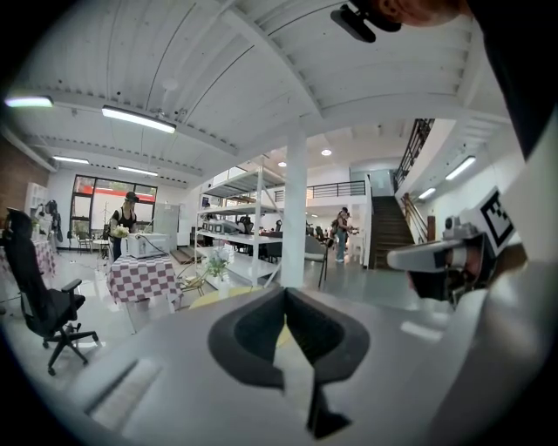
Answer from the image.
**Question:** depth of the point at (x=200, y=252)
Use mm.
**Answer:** Roughly 2338 mm

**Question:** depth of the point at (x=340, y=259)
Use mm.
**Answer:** Roughly 3568 mm

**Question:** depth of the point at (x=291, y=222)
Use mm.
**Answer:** Roughly 1674 mm

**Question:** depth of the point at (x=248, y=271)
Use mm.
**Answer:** Roughly 1646 mm

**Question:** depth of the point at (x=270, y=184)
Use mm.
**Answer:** Roughly 2010 mm

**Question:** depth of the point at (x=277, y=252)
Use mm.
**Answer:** Roughly 2089 mm

